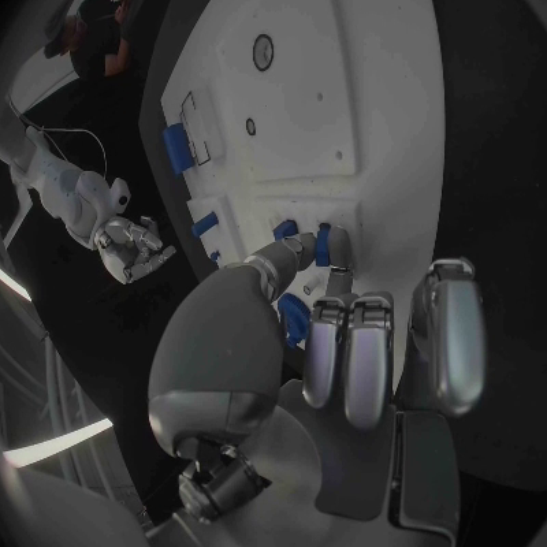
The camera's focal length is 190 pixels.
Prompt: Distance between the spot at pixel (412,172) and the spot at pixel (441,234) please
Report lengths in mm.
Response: 35 mm

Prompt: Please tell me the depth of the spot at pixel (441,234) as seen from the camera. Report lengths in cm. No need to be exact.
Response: 8 cm

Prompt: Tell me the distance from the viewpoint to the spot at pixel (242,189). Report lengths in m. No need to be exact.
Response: 0.20 m

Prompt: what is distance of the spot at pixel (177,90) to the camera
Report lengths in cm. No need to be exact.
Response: 20 cm

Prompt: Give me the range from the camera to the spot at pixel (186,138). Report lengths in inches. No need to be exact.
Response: 9 in

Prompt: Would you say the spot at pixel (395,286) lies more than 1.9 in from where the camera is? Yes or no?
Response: yes

